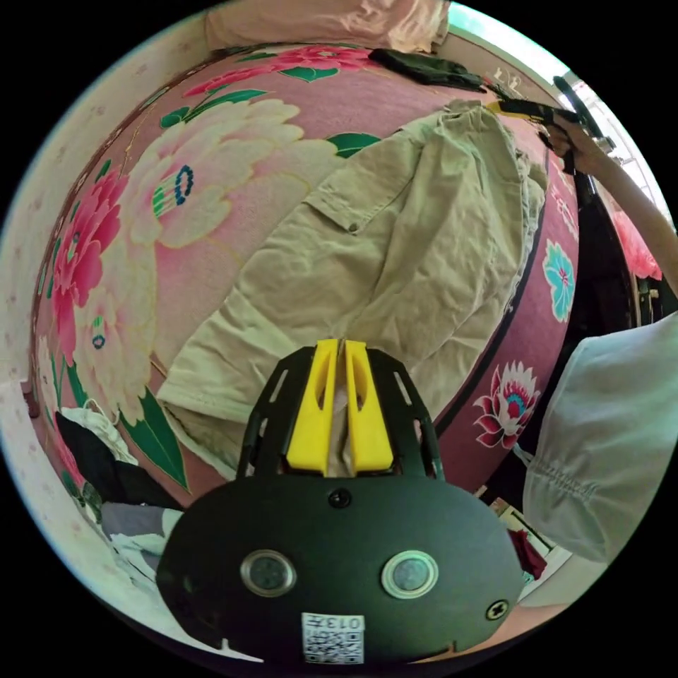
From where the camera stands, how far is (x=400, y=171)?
193mm

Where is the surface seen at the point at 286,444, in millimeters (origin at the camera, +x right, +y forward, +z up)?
(-20, 64, -36)

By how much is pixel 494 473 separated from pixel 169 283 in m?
0.613

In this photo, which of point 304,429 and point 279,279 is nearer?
point 304,429

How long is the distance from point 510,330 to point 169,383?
45.0 centimetres

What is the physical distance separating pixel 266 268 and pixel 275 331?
72 mm

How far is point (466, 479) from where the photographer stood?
9.53 inches

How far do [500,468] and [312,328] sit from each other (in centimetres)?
40.4

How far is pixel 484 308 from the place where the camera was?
187mm

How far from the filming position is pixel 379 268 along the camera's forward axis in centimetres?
20.4

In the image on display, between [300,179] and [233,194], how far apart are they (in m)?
0.092

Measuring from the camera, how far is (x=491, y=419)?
23.7cm

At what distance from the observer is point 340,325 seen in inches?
8.15

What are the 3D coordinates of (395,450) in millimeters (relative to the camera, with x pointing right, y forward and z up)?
(19, 64, -38)

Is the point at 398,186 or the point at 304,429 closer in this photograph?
the point at 304,429

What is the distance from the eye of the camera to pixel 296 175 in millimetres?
203

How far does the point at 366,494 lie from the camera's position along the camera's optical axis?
46 millimetres

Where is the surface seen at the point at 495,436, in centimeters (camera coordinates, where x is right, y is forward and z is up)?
(24.5, 24.1, -14.5)

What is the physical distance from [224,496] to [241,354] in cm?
17.7

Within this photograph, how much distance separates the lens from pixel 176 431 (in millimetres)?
166
